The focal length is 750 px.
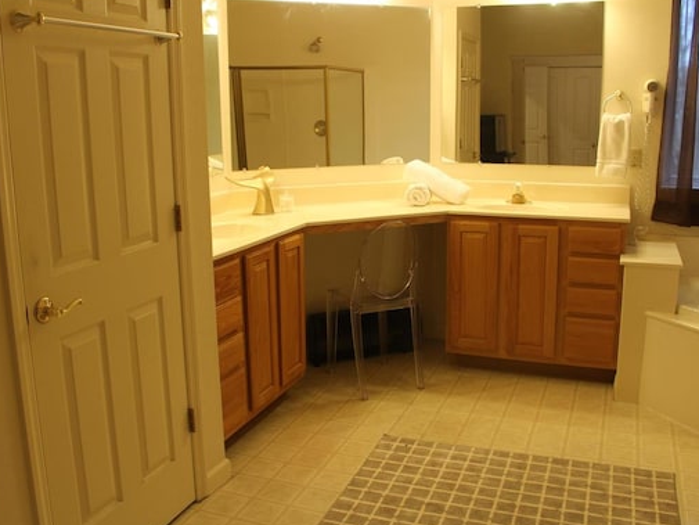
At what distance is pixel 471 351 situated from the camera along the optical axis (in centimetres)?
386

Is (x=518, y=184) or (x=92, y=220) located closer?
(x=92, y=220)

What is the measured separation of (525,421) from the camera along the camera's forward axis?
329 centimetres

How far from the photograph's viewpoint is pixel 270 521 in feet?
8.27

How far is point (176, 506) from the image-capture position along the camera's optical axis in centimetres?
253

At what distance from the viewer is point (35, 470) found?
6.19 feet

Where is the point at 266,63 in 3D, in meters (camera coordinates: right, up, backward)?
(-0.42, 1.00, -3.78)

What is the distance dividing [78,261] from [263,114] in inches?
77.8

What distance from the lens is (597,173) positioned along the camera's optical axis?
12.6 feet

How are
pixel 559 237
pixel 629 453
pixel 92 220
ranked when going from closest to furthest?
pixel 92 220
pixel 629 453
pixel 559 237

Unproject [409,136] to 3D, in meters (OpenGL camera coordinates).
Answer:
(0.33, 0.70, -4.17)

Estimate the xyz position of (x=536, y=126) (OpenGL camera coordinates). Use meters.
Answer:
(0.99, 0.72, -4.02)

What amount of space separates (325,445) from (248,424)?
365 mm

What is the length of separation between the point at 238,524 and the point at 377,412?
105cm

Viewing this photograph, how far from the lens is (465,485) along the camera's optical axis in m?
2.73

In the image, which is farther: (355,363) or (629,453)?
(355,363)

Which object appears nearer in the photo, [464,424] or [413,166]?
[464,424]

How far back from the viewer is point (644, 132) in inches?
150

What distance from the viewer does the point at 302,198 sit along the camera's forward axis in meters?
4.00

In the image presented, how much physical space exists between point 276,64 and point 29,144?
2158mm

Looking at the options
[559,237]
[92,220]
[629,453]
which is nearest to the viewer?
[92,220]

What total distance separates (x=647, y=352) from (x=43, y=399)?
260 cm

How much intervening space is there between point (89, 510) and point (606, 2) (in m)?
3.31
